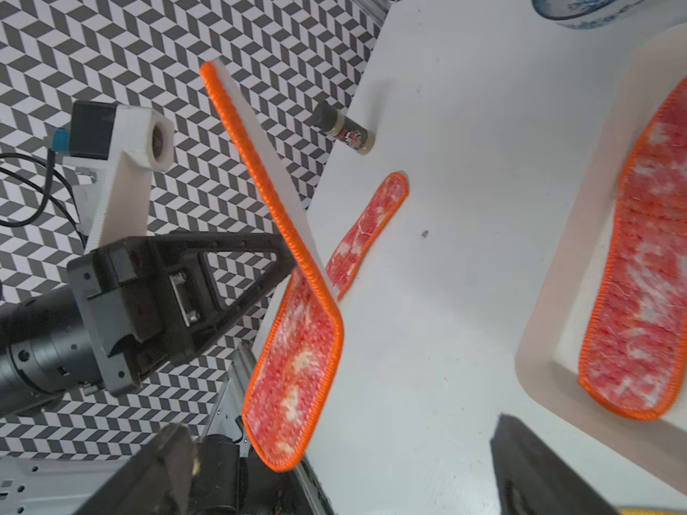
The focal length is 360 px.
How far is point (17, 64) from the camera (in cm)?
49.3
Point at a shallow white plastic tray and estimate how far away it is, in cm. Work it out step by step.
Pixel: (665, 444)
Endpoints: (648, 471), (668, 29)
Span in pixels = √((668 - 648)² + (471 - 29)²) = 442 px
Physical span ≈ 28.0 cm
Distance from the camera = focal length · physical span / span in pixels = 360 · 28.0 / 442 = 22.8 cm
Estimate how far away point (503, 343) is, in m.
0.32
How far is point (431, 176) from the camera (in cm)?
44.8
